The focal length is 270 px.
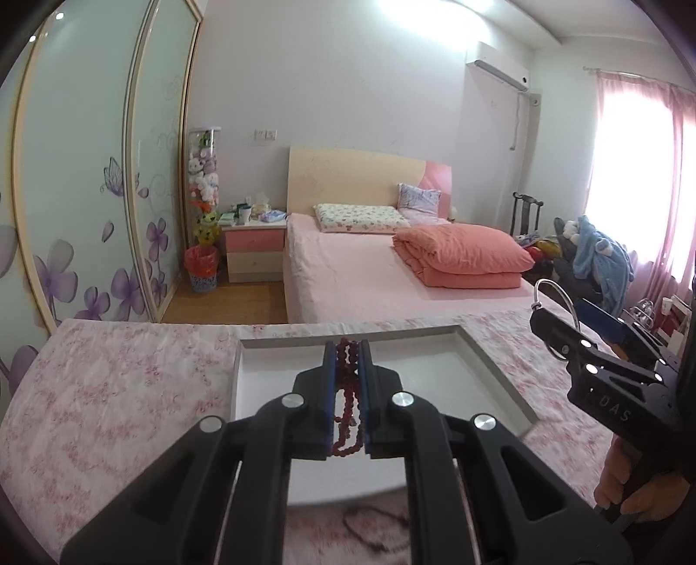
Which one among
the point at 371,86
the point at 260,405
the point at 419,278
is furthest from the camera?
the point at 371,86

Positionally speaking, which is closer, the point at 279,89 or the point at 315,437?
the point at 315,437

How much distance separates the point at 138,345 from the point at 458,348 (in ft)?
1.61

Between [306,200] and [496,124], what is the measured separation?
2.17 metres

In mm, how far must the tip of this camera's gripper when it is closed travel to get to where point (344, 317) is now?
858

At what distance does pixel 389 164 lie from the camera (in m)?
2.08

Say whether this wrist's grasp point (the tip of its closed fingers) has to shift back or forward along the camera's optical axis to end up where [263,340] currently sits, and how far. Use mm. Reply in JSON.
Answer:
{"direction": "forward", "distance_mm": 189}

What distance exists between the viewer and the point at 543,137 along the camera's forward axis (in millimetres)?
2043

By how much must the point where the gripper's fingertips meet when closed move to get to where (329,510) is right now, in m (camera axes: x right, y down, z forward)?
(-0.015, 0.163, 0.040)

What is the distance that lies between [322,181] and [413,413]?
212.7 centimetres

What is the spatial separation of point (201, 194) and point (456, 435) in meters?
2.07

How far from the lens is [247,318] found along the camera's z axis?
1571 mm

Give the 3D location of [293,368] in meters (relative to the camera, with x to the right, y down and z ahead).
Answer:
(-0.068, 0.107, 0.322)

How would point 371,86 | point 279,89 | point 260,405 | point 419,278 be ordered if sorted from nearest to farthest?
point 260,405, point 419,278, point 279,89, point 371,86

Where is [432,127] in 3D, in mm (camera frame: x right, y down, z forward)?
(772, -1420, 2044)

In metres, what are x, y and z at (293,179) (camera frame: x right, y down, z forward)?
(-0.418, -0.811, 1.945)

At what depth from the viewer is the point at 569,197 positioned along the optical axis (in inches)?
75.16

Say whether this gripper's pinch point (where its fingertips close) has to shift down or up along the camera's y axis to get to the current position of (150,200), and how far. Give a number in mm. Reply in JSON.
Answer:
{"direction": "up", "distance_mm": 544}

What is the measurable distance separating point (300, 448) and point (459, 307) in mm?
1175

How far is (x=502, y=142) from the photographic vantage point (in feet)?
7.41

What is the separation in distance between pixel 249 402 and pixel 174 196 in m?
1.99

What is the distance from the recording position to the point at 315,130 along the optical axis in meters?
1.86

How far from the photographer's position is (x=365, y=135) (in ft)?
6.46

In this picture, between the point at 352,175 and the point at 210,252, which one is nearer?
the point at 210,252

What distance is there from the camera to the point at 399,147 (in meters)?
2.08

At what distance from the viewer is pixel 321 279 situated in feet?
3.96

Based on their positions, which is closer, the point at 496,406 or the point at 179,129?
the point at 496,406
